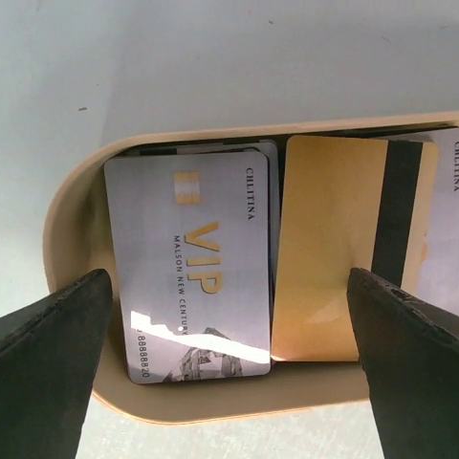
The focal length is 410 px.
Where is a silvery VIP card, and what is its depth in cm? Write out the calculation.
Location: (186, 200)
Endpoints: (185, 155), (201, 379)
Apparent size = √((201 − 185)² + (379 − 155)²) = 225 px
True size ≈ 8.5 cm
Depth = focal length × true size ÷ apparent size = 410 × 8.5 ÷ 225 = 15.5 cm
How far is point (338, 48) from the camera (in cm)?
16.0
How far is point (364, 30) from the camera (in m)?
0.159
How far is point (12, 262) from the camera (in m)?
0.173
